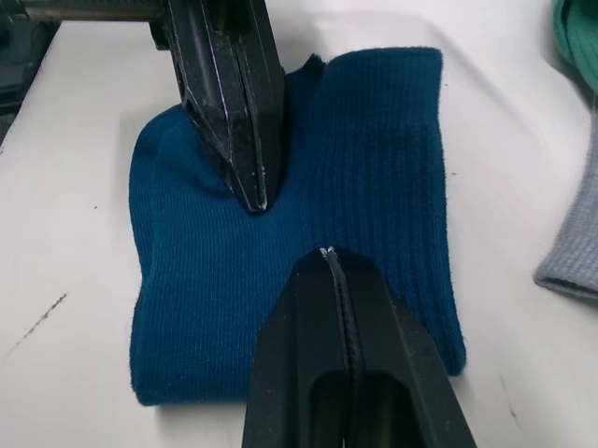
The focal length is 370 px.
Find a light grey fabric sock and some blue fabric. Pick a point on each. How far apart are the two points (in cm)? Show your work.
Light grey fabric sock: pixel (567, 271), depth ~ 10.3 cm
Blue fabric: pixel (362, 190), depth ~ 10.2 cm
Gap in the image plane ~ 6.3 cm
Depth gap = 10.3 - 10.2 = 0.1 cm
Distance = sqrt(gap in the image plane**2 + depth gap**2) = sqrt(6.3**2 + 0.1**2) = 6.3 cm
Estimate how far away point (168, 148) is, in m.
0.130
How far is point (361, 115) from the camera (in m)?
0.102
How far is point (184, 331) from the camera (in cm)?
9.0
